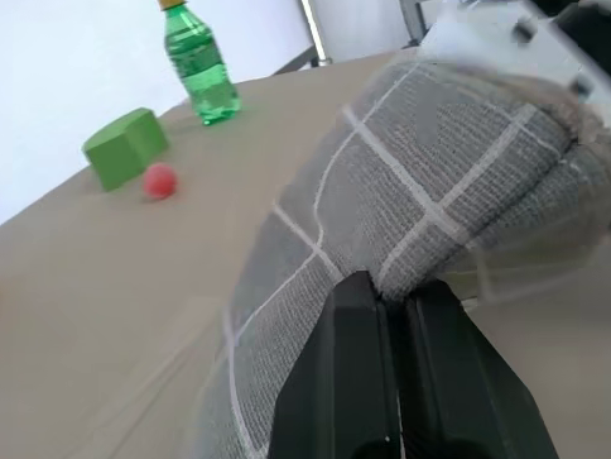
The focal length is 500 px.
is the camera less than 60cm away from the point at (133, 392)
yes

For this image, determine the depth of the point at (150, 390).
25.4cm

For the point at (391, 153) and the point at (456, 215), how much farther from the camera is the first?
2.3cm

